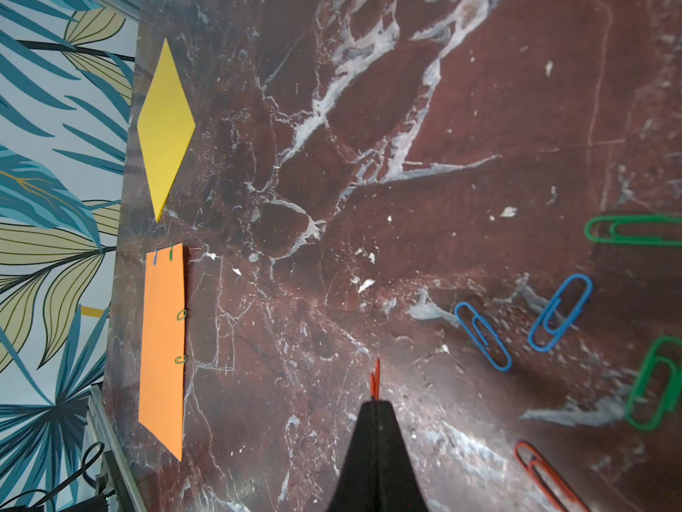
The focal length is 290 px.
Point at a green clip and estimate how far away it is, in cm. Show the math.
Position in the image: (652, 359)
Edge pixels: (641, 429), (677, 337)
Size in pixels = √((677 − 641)² + (429 − 337)²) = 99 px
True size ≈ 2.8 cm
Depth = focal length × true size / size in pixels = 290 × 2.8 / 99 = 8.2 cm
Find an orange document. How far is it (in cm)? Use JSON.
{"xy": [163, 310], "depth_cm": 34.8}
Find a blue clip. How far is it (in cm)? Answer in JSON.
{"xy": [553, 306], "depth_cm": 10.1}
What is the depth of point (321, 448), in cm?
17.0
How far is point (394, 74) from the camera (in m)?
0.153
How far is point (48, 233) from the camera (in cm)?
53.3
